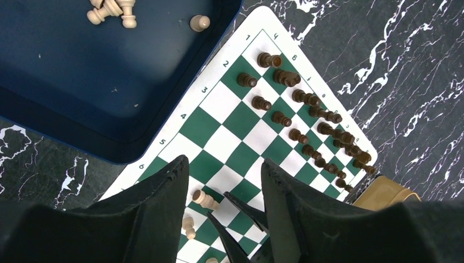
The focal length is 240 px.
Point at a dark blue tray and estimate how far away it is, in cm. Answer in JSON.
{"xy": [71, 60], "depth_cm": 20.9}
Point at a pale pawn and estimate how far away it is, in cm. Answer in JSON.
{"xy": [203, 199], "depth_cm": 29.7}
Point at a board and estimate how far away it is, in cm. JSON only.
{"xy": [226, 134], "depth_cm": 28.9}
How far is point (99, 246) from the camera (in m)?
0.05
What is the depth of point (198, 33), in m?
0.24
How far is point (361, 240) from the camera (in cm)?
4.3
